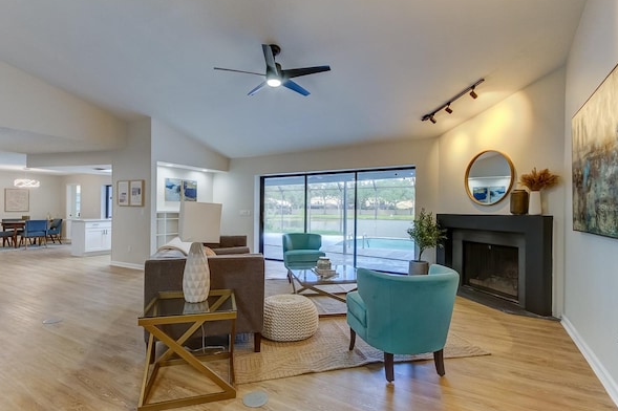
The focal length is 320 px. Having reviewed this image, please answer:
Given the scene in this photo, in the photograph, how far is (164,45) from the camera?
3.92 metres

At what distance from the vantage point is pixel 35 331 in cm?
313

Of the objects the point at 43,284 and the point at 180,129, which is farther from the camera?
the point at 180,129

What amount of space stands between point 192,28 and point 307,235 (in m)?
3.59

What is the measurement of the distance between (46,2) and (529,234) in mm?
6109

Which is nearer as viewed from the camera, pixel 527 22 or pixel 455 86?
pixel 527 22

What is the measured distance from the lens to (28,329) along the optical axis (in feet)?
10.4

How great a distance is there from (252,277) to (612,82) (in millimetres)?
2995

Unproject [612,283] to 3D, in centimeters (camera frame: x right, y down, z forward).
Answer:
(212, 55, 228)

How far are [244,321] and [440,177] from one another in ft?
13.9

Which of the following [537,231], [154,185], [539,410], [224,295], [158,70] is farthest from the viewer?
[154,185]

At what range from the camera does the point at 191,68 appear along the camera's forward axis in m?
4.31

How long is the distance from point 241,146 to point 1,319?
15.7ft

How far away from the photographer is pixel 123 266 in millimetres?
6461

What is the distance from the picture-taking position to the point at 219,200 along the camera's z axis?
26.7ft

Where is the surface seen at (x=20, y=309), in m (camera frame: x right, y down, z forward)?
(-3.51, 1.27, 3.79)

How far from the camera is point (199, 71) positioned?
14.3 ft

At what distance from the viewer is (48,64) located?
15.5 feet

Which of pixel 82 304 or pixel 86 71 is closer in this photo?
pixel 82 304

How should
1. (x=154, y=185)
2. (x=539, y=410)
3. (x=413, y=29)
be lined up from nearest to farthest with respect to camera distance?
(x=539, y=410), (x=413, y=29), (x=154, y=185)

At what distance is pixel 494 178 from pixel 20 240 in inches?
523

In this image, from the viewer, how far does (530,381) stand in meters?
2.35

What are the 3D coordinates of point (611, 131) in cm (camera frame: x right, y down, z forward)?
(206, -51, 223)
